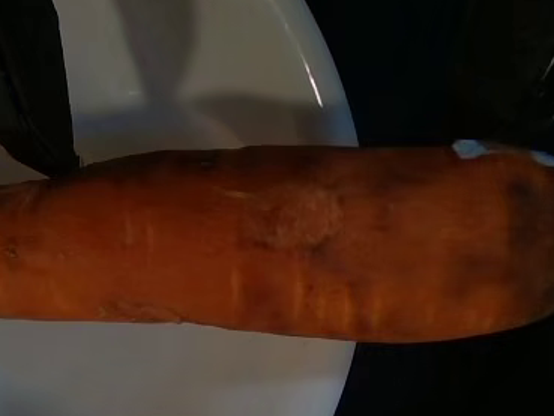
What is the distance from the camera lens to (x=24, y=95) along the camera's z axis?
0.080 metres

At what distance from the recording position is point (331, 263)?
8.0 cm

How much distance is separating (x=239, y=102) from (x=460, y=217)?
0.066 meters

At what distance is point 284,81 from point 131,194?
0.164 ft

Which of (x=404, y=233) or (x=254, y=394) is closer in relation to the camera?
(x=404, y=233)

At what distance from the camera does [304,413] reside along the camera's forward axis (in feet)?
0.433

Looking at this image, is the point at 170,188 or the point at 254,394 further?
the point at 254,394

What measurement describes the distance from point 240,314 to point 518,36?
0.053 metres

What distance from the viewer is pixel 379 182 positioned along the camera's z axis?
0.082 metres

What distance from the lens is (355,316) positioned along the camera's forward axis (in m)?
0.084

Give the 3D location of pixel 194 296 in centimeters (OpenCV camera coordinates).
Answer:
(-1.2, 1.3, 8.8)

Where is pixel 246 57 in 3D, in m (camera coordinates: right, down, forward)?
(-0.007, -0.032, 0.129)

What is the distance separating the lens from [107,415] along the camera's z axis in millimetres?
148

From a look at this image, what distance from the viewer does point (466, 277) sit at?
79 mm

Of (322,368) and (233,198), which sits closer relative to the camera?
(233,198)

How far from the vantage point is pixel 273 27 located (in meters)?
0.125

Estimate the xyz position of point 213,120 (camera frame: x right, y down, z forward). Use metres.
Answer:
(-0.014, -0.019, 0.135)

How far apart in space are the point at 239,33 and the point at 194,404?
85mm

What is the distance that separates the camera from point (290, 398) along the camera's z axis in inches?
5.24

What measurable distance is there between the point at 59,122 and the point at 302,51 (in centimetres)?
5.3

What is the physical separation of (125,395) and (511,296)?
10.3 cm
